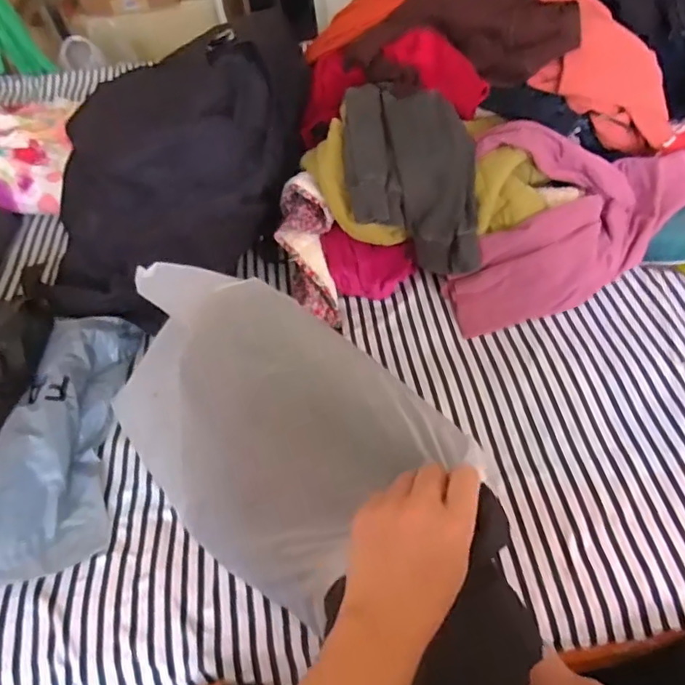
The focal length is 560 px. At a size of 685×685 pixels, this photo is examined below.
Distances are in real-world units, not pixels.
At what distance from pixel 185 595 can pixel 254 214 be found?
1.885ft

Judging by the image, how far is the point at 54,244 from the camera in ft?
3.629

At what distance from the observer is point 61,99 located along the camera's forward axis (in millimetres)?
1365

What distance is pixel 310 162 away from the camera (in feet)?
2.994

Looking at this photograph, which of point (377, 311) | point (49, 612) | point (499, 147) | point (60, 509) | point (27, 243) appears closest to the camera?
point (49, 612)

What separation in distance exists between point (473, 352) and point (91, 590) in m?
0.597

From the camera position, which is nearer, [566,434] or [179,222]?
[566,434]

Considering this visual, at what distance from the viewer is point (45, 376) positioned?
2.592ft

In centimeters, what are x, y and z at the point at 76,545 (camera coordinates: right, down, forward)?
(-33.2, 25.3, 69.4)

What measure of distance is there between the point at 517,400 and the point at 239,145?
1.821 feet

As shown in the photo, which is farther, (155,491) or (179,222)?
(179,222)

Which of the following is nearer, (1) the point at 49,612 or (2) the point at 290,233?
(1) the point at 49,612

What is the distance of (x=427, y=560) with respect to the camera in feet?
1.244

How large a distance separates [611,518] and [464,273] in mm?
410

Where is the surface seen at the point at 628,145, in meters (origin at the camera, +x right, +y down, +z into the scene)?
(0.520, -0.359, 1.011)

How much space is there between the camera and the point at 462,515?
0.397m

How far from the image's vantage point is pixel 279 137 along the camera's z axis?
883 mm

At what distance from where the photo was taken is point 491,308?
87.0 cm

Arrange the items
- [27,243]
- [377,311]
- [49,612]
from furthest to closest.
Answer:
1. [27,243]
2. [377,311]
3. [49,612]

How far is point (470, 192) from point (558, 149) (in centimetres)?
14.9

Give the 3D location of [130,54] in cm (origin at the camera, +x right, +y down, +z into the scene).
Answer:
(-68.3, -92.9, 179.2)

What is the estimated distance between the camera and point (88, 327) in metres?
0.870

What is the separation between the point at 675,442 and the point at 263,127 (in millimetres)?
723
